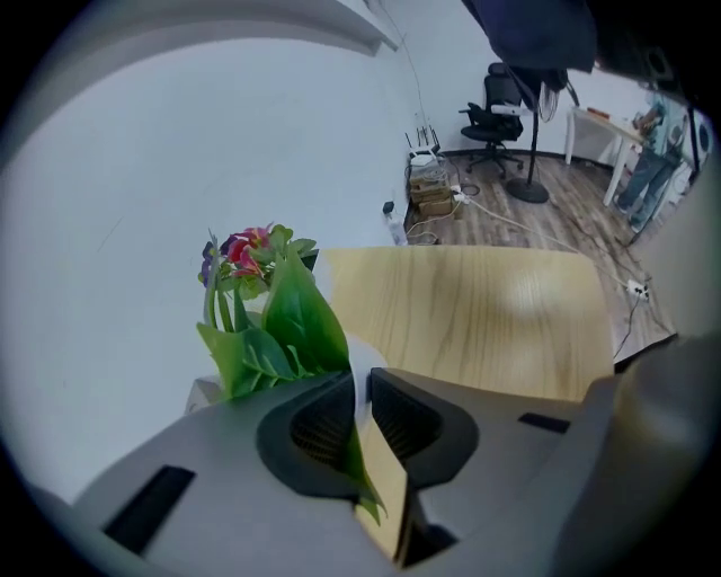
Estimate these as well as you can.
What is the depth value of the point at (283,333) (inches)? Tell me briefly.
Maybe 4.1 inches.
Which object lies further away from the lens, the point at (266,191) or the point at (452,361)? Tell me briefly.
I'd go with the point at (266,191).
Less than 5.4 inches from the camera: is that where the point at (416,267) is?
nope
